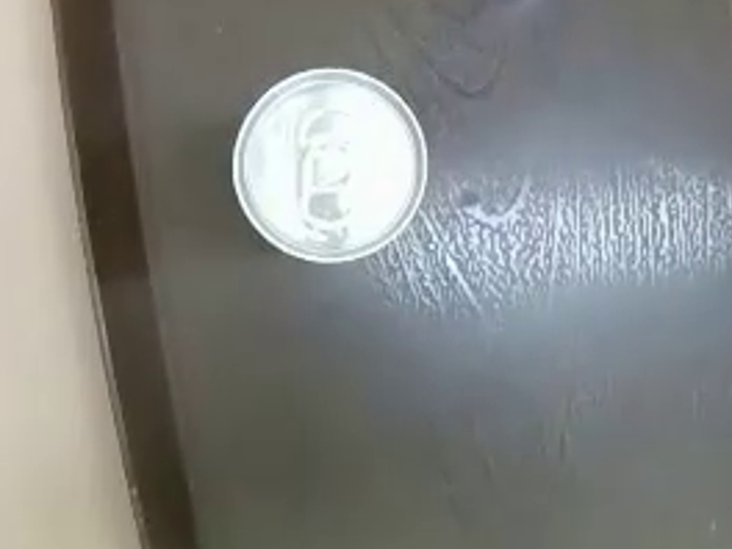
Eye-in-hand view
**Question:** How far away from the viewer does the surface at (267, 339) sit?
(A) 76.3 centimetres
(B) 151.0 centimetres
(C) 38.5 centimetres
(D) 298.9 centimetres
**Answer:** (C) 38.5 centimetres

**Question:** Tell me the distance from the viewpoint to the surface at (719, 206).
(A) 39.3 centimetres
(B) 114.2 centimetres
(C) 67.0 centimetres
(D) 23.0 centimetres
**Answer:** (A) 39.3 centimetres

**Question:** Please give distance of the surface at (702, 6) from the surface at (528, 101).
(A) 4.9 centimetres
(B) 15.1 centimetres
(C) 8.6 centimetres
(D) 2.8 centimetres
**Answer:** (C) 8.6 centimetres

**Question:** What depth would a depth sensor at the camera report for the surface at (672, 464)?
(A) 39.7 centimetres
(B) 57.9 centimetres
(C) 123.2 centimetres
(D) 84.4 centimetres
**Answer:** (A) 39.7 centimetres

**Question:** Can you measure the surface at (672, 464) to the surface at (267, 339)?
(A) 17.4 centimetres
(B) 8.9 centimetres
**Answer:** (A) 17.4 centimetres

